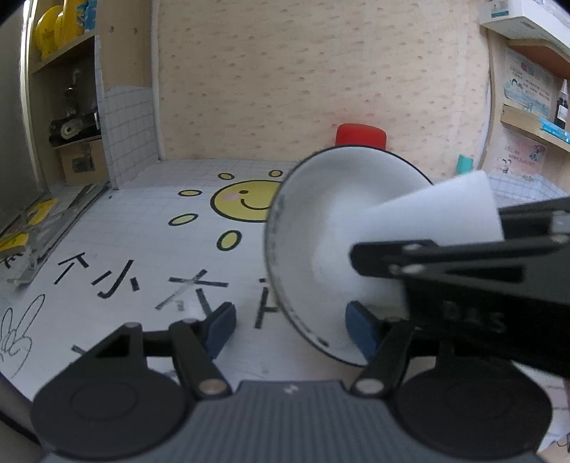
> What's the distance from my viewpoint to the surface at (105, 328)?
about 15.3 centimeters
> I'd like the distance from the camera to the surface at (453, 354).
about 6.6 centimeters
> How far back is the surface at (426, 136) relative to the surface at (373, 71), as seen by the camera?
about 5.3 centimeters
> What is the depth value of the surface at (317, 314)?
about 13.6 centimeters
> hey which is further back, the surface at (351, 311) or the surface at (416, 76)
the surface at (416, 76)
> how far the surface at (351, 311) from the surface at (105, 328)
about 17.0 centimeters
